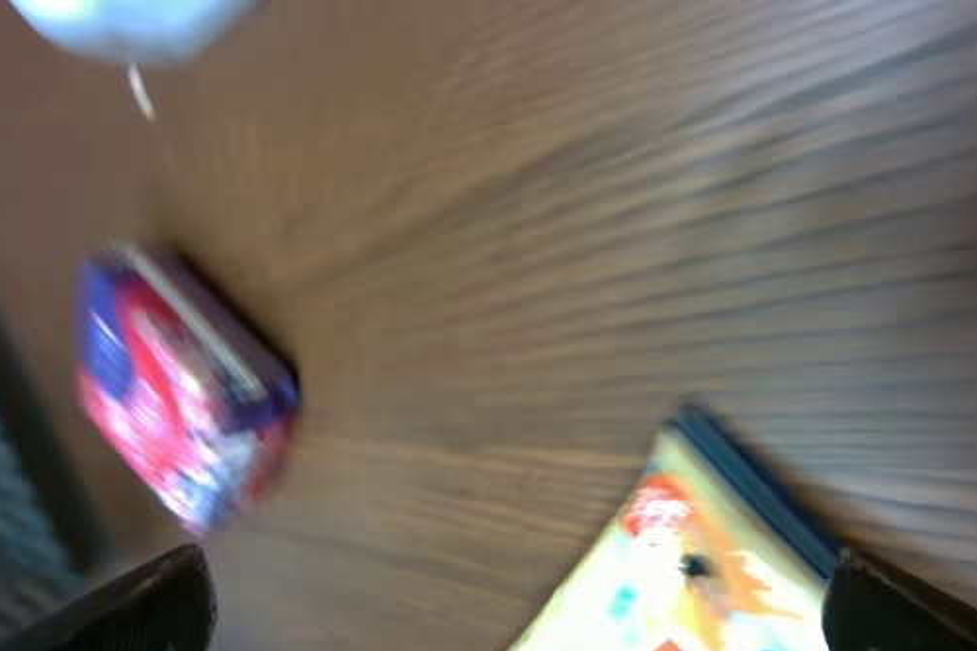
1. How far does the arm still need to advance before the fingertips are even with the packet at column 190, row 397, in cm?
19.7 cm
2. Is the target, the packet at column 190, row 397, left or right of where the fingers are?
left
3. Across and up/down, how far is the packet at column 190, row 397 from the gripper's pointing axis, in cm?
16.0 cm left and 7.8 cm down
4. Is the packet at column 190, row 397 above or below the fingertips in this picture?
above
